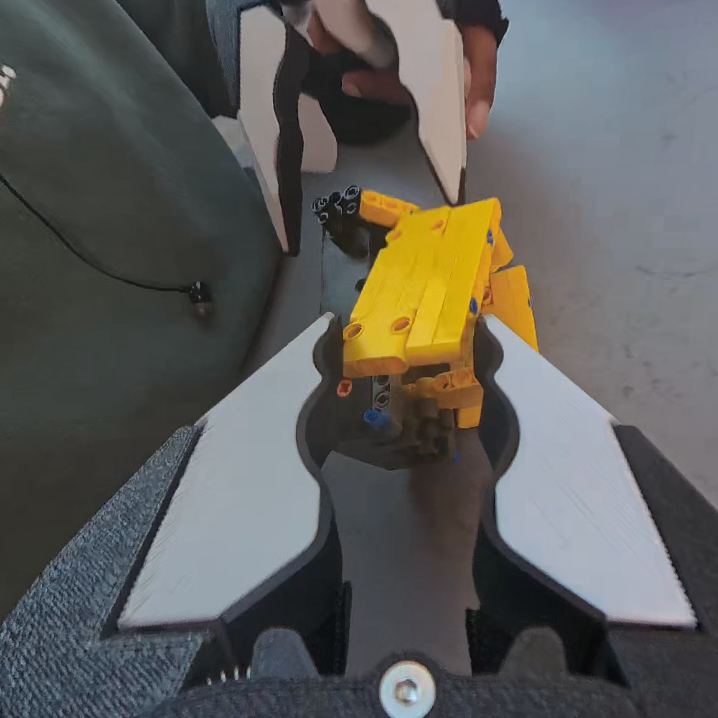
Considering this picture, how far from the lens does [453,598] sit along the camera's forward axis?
0.638 feet

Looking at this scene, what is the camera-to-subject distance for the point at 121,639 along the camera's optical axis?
2.49 inches

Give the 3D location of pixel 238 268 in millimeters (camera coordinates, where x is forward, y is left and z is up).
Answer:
(331, 73, 57)

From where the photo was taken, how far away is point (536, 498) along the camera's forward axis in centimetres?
7.5

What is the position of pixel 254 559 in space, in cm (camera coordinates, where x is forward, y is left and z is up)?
(7.0, 1.4, -2.8)

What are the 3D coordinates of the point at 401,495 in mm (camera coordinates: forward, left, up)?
(228, -22, -63)

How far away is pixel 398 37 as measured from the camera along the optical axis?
19.0 centimetres

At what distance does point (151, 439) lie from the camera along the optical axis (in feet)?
0.922

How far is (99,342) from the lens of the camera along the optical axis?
0.892 feet

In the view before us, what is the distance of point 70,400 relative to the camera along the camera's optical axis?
259 millimetres

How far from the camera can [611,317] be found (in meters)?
0.203

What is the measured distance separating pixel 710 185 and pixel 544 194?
0.246 feet

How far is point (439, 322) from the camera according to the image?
134 millimetres
